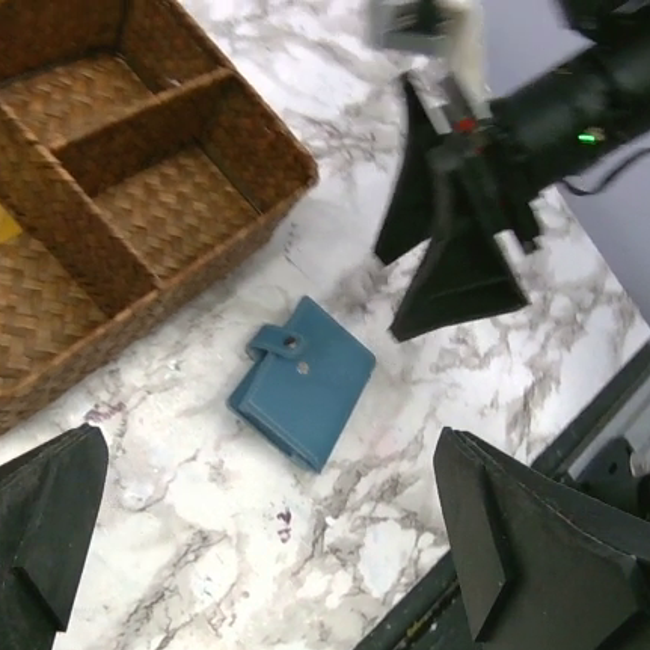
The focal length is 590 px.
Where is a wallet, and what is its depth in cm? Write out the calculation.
Location: (299, 392)
Edges: (252, 339), (347, 417)
Apparent span = √((347 - 252)² + (417 - 339)²) = 123 px
Physical span ≈ 8.4 cm
Depth = focal length · physical span / apparent span = 590 · 8.4 / 123 = 40.3 cm
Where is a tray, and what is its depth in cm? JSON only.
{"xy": [145, 169], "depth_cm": 42.2}
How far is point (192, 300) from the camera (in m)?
0.41
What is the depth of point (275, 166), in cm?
41.5
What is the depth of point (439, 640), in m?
0.41
